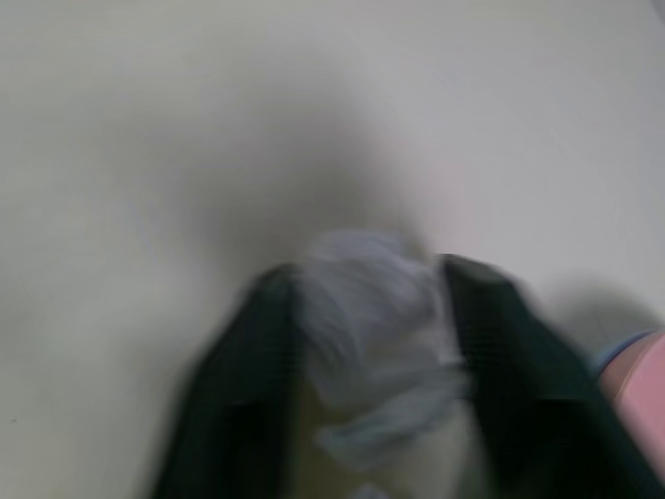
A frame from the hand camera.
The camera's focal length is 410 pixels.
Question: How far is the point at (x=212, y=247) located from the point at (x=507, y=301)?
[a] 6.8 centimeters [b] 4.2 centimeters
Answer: a

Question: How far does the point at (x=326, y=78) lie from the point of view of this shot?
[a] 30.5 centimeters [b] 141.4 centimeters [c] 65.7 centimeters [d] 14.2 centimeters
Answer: d

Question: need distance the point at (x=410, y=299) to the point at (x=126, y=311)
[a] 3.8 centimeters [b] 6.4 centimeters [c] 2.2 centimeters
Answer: b

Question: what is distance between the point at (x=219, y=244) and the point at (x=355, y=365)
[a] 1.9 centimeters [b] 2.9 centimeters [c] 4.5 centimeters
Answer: c

